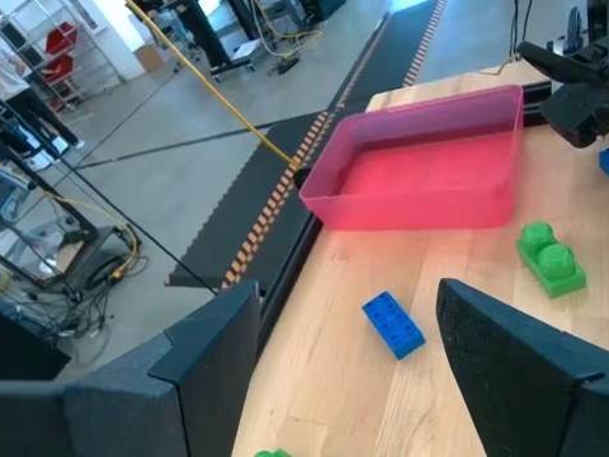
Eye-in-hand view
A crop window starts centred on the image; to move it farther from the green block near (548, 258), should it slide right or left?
Left
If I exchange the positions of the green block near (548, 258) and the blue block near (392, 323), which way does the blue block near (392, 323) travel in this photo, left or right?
Right
